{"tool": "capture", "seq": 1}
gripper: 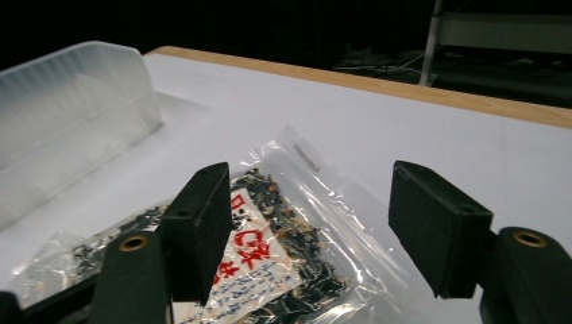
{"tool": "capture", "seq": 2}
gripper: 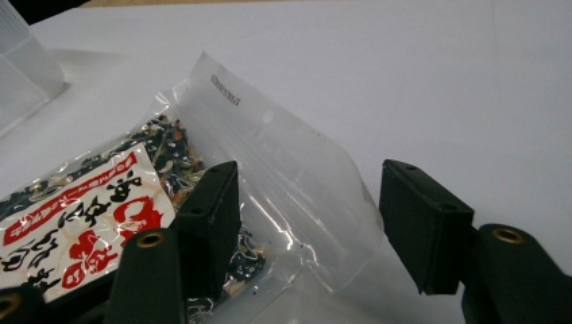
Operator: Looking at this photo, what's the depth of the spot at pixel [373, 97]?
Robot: roughly 182 mm
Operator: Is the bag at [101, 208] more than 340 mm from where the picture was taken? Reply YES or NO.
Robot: NO
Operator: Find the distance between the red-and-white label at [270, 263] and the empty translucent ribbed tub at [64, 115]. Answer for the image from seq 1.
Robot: roughly 374 mm
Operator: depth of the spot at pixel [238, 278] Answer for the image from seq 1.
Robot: roughly 186 mm
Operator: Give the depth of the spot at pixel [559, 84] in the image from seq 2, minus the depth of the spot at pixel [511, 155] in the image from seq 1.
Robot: -107 mm
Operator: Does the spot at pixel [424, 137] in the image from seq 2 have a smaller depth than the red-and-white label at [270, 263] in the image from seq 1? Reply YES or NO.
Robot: YES
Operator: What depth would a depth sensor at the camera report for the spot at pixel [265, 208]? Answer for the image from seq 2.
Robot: roughly 137 mm
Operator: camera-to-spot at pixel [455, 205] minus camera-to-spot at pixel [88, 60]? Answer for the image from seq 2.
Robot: roughly -269 mm
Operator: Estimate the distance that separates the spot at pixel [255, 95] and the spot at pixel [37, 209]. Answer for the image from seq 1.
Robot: roughly 279 mm
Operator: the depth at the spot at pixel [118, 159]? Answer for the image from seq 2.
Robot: roughly 172 mm
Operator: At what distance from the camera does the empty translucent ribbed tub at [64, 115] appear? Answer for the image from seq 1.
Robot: roughly 391 mm
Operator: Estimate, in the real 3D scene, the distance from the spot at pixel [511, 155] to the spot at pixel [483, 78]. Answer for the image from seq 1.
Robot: roughly 1698 mm
